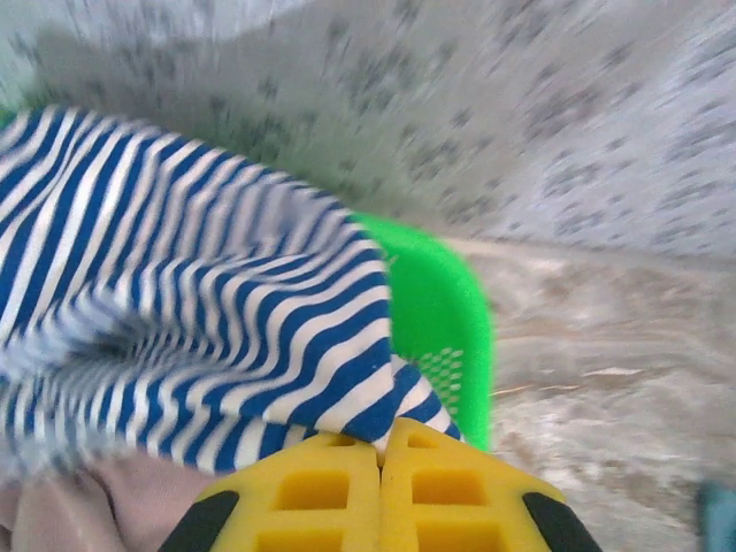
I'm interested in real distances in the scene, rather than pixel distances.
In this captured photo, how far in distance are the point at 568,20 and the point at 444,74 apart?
0.063 metres

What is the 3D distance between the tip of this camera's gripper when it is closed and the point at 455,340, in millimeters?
208

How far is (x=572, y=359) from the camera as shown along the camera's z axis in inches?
16.13

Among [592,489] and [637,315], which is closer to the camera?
[592,489]

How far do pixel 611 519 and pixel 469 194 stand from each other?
292mm

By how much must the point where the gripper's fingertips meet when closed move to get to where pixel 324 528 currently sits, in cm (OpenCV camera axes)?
(-0.8, -0.3, -3.6)

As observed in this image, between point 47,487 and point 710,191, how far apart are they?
1.648 feet

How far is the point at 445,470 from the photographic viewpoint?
0.070 metres

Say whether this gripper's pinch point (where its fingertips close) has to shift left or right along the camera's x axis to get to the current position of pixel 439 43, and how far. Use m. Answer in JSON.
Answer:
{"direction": "right", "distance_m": 0.032}

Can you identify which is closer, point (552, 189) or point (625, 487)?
point (552, 189)

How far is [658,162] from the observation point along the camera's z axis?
0.327 metres

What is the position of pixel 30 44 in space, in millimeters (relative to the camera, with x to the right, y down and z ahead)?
(-165, -112, 215)

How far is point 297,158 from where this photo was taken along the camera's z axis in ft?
1.014

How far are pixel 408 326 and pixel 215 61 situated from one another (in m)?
0.207

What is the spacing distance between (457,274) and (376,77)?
0.129 metres

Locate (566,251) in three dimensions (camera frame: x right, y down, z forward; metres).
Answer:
(0.192, -0.025, 0.449)

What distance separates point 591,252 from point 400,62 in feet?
1.042

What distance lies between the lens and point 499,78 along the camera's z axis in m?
0.246

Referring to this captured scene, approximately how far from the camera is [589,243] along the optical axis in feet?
1.503

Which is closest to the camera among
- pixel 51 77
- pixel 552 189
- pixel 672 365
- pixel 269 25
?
pixel 269 25

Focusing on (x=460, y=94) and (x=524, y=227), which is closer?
(x=460, y=94)

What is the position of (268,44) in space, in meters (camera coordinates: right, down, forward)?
(-0.051, -0.114, 0.220)

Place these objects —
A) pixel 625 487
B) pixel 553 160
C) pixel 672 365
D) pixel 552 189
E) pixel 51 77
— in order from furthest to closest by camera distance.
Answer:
pixel 672 365
pixel 625 487
pixel 552 189
pixel 553 160
pixel 51 77

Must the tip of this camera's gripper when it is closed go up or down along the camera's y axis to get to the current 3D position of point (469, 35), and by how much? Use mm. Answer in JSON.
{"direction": "up", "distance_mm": 153}

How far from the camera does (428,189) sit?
353mm

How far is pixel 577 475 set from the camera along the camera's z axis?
37.4 centimetres

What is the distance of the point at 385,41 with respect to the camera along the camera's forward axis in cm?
22.0
